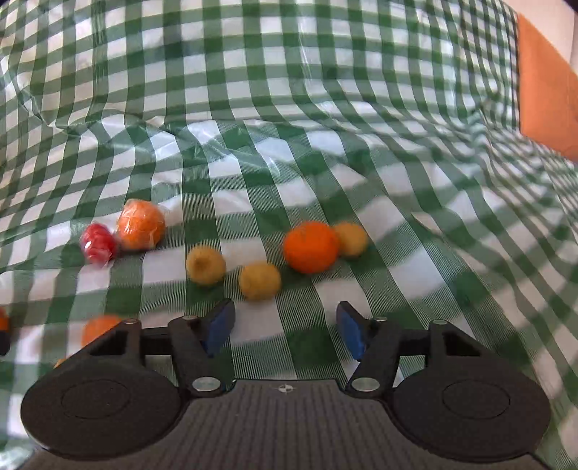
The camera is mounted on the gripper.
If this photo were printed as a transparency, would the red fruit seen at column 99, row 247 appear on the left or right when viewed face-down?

Right

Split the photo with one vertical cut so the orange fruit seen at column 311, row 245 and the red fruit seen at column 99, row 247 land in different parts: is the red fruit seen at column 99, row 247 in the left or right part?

Left

